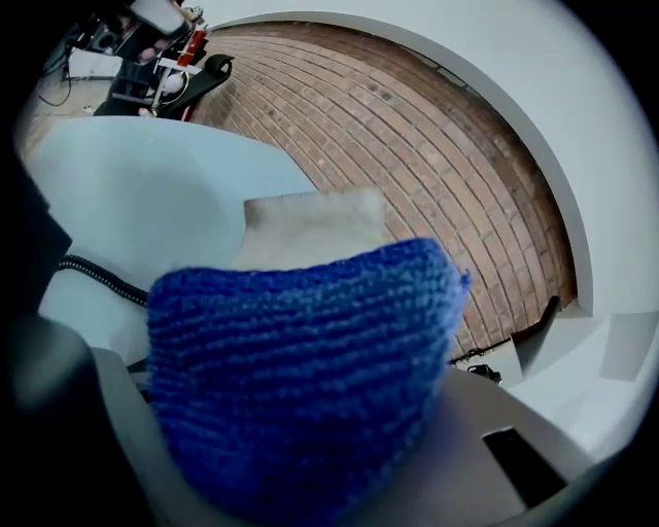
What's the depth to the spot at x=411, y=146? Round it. Around 41 cm.
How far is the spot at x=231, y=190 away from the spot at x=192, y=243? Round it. About 16 cm apart.
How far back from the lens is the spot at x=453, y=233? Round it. It's 42 cm away.
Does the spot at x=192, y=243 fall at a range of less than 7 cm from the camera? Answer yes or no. no
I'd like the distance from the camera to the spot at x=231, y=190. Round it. About 27 cm.
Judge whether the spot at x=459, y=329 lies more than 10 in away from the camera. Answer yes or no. yes
